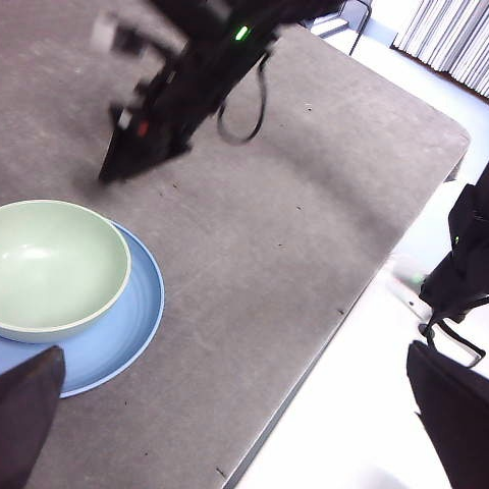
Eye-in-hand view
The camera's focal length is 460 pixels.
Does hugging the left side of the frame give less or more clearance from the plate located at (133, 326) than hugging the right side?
Less

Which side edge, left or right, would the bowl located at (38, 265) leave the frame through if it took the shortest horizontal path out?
Left

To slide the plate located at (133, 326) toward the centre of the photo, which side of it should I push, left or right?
Left

